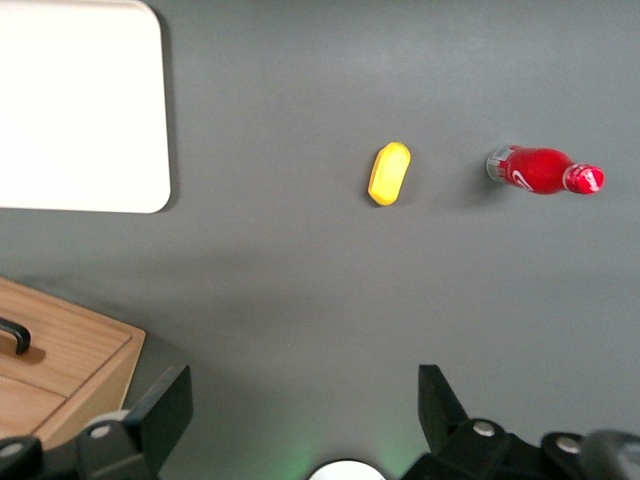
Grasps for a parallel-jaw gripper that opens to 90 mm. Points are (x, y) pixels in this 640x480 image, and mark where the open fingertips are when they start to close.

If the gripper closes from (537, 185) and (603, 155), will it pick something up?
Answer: Yes

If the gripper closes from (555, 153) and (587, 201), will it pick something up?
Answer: Yes

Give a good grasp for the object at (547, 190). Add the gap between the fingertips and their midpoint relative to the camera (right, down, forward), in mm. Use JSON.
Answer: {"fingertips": [[541, 202], [599, 146]], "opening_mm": 74, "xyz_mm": [245, -66, 382]}

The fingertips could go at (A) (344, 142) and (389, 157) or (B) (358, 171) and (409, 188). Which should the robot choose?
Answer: B

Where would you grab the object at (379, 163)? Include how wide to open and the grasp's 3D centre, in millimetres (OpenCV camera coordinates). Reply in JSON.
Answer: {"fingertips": [[365, 166], [405, 179]], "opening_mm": 57, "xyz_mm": [82, -90, 516]}

